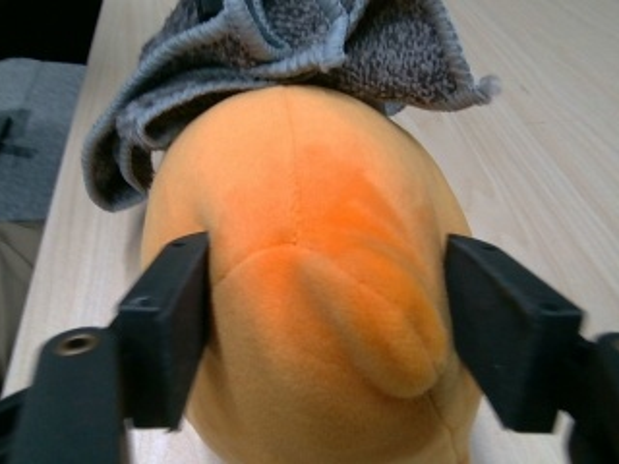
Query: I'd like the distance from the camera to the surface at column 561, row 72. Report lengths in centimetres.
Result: 37.4
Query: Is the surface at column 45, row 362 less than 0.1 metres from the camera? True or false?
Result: true
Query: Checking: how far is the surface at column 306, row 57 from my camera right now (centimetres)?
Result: 12.9
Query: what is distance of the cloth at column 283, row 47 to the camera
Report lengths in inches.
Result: 5.2
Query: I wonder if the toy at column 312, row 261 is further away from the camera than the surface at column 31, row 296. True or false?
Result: false
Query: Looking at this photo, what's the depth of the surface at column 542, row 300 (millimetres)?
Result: 73
